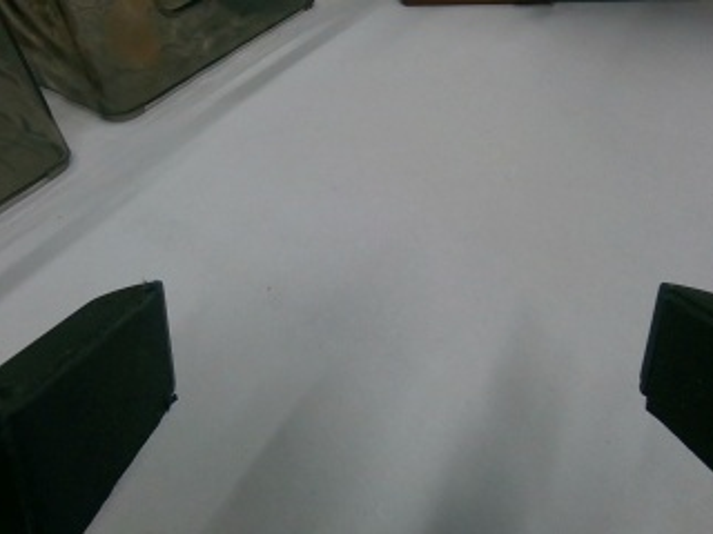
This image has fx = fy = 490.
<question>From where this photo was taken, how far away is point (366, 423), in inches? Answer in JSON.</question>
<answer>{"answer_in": 5.1}</answer>
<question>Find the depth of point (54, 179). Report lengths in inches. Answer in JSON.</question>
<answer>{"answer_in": 7.1}</answer>
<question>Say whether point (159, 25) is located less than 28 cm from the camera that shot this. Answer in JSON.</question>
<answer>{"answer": true}</answer>
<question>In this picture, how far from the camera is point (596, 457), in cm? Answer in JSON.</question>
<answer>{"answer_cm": 12.7}</answer>
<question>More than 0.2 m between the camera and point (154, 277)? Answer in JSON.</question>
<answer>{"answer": false}</answer>
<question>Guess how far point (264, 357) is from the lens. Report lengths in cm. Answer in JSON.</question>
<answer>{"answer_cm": 14.0}</answer>
